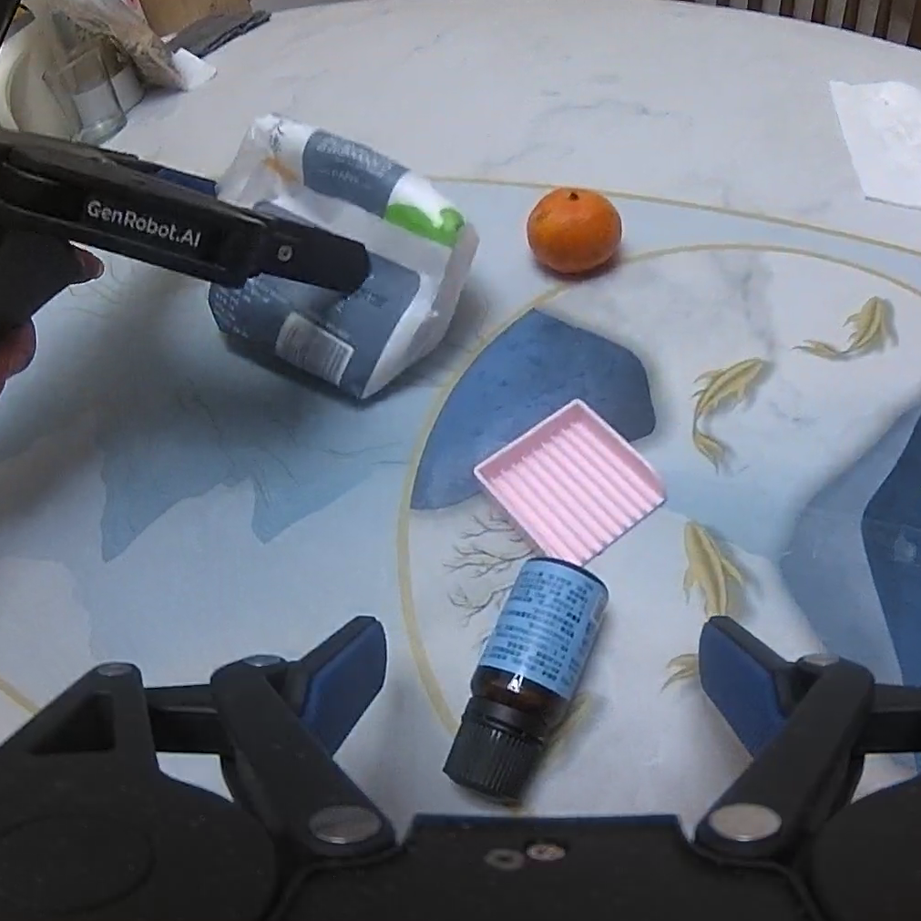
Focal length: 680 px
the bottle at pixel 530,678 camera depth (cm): 16
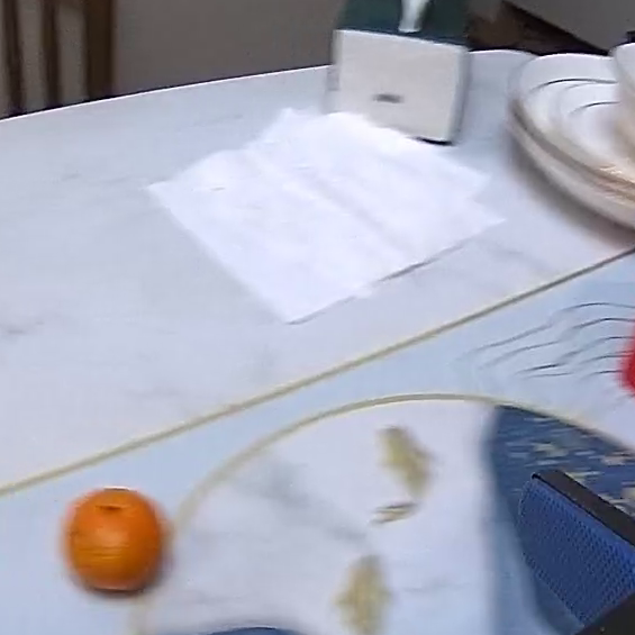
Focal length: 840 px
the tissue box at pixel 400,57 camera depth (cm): 53
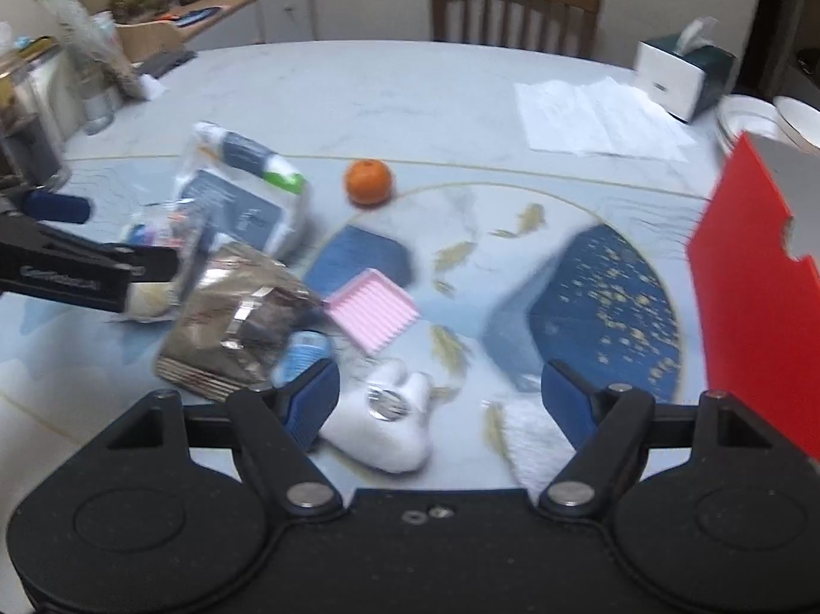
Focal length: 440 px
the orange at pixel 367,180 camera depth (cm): 32
